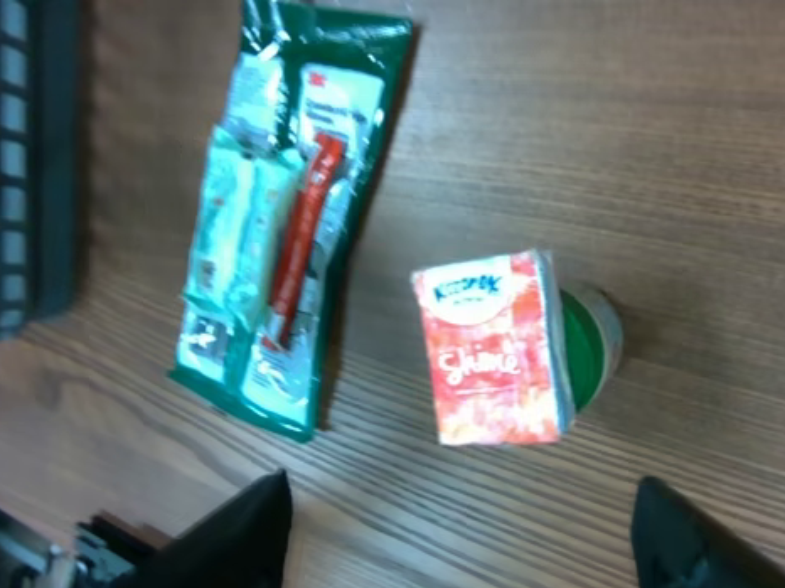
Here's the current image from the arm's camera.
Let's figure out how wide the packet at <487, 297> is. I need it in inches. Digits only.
2
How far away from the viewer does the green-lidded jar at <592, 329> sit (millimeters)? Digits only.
235
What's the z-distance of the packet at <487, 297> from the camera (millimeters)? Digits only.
210
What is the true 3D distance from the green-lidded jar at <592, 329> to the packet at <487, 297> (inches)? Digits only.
2
